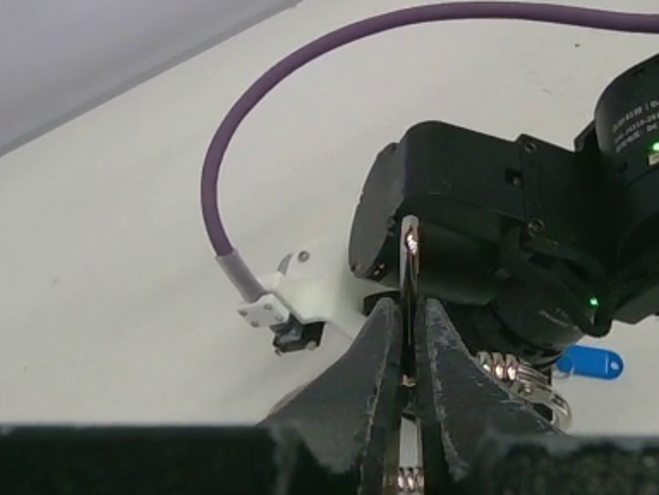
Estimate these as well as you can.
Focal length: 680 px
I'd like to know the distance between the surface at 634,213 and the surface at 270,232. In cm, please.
39.9
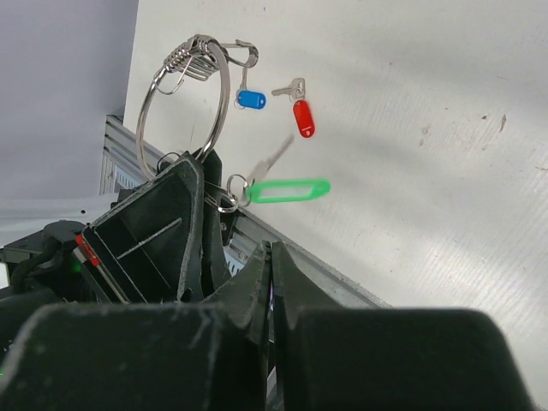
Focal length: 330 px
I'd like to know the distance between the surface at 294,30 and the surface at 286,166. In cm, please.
17.3
